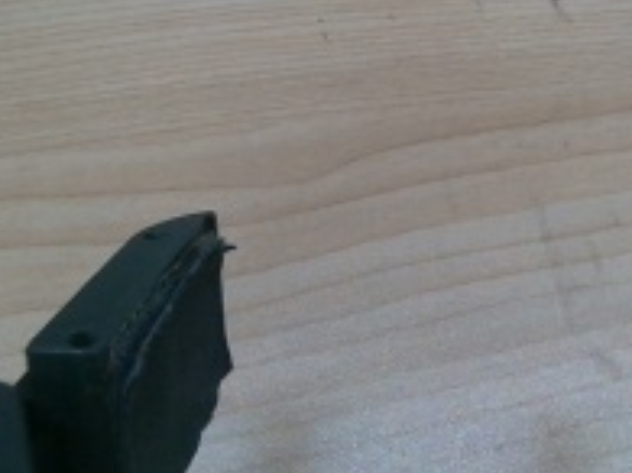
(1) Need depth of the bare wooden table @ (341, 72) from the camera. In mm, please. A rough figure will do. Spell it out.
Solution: one hundred seventy millimetres
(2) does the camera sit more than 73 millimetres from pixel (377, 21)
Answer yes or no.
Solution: yes
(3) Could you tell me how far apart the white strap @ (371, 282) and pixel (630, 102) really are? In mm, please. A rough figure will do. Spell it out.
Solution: no white strap in view
